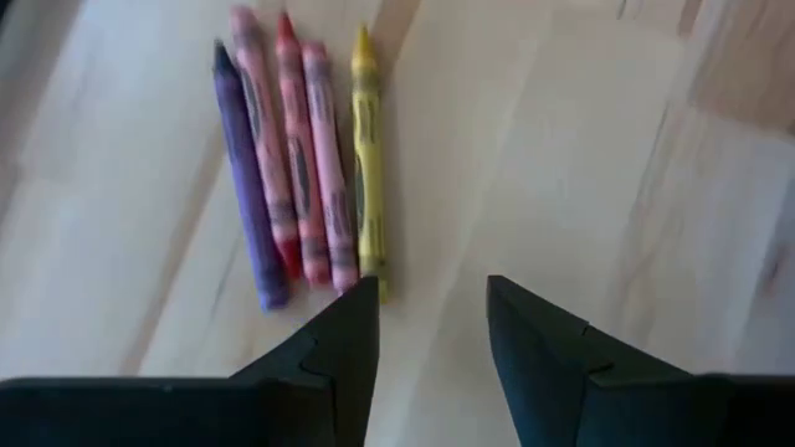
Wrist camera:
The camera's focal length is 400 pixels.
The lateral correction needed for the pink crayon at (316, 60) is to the left.
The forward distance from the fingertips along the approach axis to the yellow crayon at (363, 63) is 0.043 m.
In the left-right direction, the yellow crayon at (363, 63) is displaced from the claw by 0.022 m to the left.
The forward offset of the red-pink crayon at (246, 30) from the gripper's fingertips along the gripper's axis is 0.053 m.
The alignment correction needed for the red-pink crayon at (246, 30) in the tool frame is 0.062 m to the left and 0.072 m up.
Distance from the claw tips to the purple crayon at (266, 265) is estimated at 0.055 m.
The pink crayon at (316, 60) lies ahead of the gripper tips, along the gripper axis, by 0.044 m.
